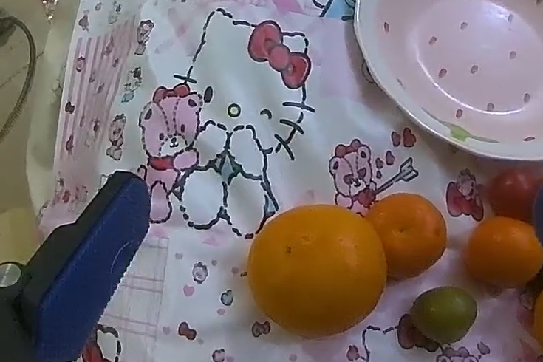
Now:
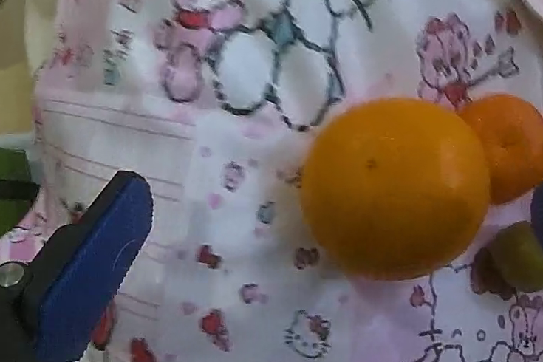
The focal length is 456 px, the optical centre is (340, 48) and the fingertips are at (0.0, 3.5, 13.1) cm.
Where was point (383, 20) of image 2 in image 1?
[301, 151]
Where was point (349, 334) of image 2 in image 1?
out of view
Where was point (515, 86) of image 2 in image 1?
[414, 186]
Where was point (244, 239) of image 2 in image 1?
[212, 317]
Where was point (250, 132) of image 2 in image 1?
[210, 241]
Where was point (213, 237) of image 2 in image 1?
[189, 316]
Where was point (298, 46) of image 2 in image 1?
[239, 177]
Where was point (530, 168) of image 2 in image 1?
[427, 247]
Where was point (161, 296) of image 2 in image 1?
out of view
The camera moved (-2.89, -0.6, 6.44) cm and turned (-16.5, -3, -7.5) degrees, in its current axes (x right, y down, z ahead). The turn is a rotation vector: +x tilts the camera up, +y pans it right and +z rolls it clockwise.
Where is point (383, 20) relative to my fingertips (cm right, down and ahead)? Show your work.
Same point in image 1: (301, 151)
Lens distortion: small
Corrected for the turn = (301, 151) rotated by (16.5, 3, 7.5) degrees = (321, 14)
Disparity in x = 321 - 383 = -62 px
Pixels from centre = 321 - 340 = -19 px
Depth = (focal length * move right - pixels from centre * move ahead) / disparity = (456 * (-2.89) - (-19) * 6.44) / (-62) = (-1317.84 - (-122.36)) / (-62) = -1195.48 / (-62) = 19.3 cm
Right of the camera = (x - centre x) * depth / focal length = (383 - 340) * 19.3 / 456 = 1.8 cm
Down from the camera = (y - centre y) * depth / focal length = (20 - 48) * 19.3 / 456 = -1.2 cm
Offset = (right, down, depth) - fingertips = (1.8, -1.2, 19.3) - (0.0, 3.5, 13.1) = (1.8, -4.7, 6.2) cm
Would closing now pinch that exact spot? no
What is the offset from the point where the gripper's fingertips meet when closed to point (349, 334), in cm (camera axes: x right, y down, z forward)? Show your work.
Same point in image 1: out of view, so can't triangulate
Estimated depth: about 14.4 cm
Right of the camera: about 0.3 cm
Down from the camera: about 10.5 cm
Offset = (right, down, depth) - fingertips = (0.3, 10.5, 14.4) - (0.0, 3.5, 13.1) = (0.3, 7.0, 1.3) cm
Would closing now pinch that exact spot? no
